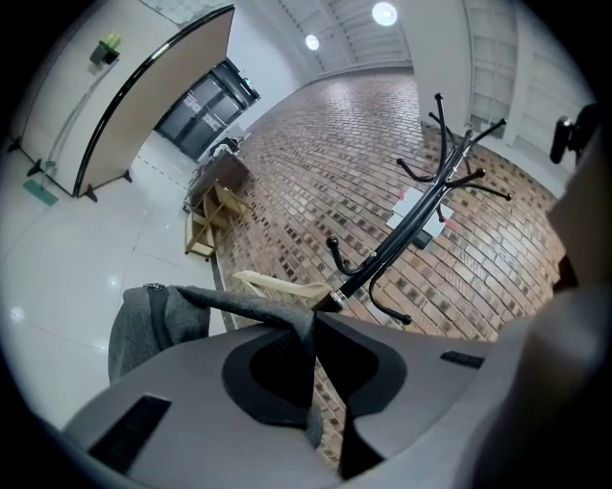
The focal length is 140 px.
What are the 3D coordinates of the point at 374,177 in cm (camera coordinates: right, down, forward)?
(46.2, -45.7, 87.7)

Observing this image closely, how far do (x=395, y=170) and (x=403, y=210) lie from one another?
337 millimetres

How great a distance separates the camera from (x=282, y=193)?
50.77 inches

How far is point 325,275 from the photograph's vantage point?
78.9 cm

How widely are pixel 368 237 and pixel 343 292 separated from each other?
0.539 meters

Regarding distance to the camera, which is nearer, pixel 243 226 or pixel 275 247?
pixel 275 247

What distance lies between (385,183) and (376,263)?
2.533 feet

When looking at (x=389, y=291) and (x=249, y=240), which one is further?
(x=249, y=240)

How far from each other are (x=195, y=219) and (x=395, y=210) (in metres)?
1.983

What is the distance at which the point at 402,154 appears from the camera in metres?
0.833

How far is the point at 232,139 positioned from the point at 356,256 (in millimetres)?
3974

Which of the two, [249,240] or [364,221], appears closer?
[364,221]

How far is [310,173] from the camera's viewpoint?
1.217 m

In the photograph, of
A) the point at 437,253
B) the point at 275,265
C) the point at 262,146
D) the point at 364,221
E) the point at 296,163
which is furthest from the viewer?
the point at 262,146

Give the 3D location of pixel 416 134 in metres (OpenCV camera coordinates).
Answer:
(0.884, -0.881, 0.822)

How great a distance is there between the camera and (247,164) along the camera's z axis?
2172mm

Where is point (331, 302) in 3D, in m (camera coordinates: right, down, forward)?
(0.055, 0.123, 0.293)

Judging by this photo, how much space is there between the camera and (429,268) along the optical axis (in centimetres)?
54.0

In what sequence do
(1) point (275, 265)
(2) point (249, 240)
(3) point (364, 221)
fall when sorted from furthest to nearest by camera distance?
(2) point (249, 240)
(1) point (275, 265)
(3) point (364, 221)

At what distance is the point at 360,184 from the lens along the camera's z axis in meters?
0.909

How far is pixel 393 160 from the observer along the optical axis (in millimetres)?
848

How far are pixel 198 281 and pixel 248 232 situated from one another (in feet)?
2.145

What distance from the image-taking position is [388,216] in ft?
2.402
